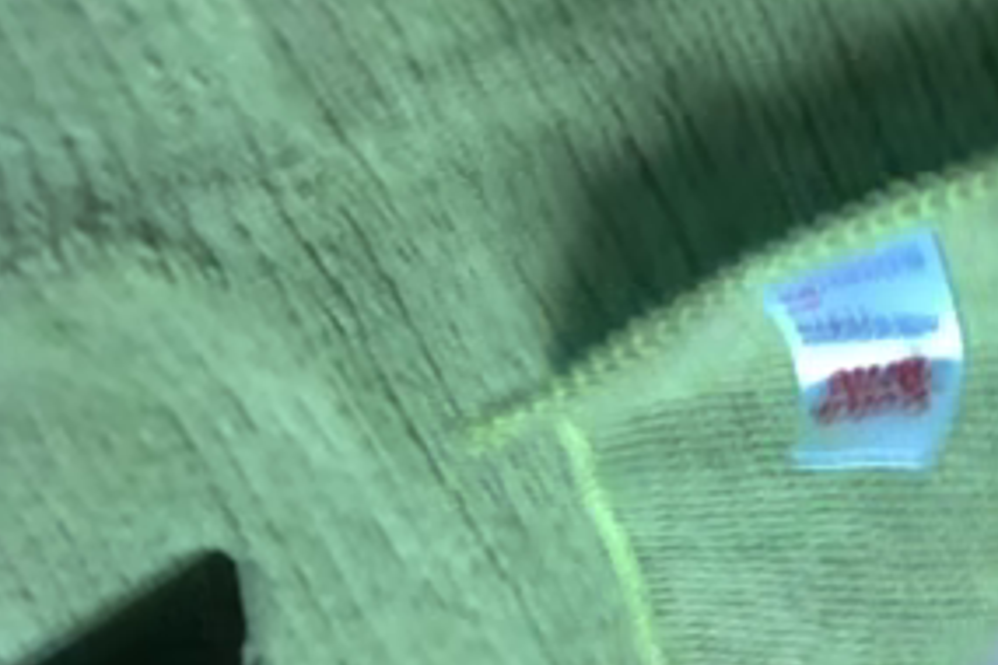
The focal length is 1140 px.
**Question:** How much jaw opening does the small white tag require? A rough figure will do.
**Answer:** Approx. 0.02 metres

